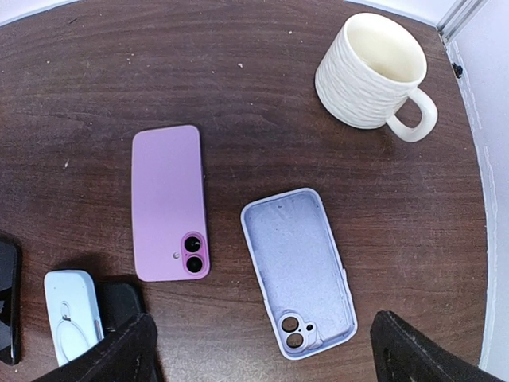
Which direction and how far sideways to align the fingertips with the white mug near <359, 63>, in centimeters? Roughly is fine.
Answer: 8 cm right.
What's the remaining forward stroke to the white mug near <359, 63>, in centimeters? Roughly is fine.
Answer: Around 16 cm.
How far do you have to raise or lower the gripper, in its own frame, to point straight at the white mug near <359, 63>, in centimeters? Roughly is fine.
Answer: 10 cm up.
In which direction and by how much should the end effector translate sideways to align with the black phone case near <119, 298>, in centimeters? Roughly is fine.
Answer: 13 cm left.
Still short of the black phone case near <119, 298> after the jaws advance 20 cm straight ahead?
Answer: No.
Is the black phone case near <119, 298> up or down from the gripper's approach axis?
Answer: Down.
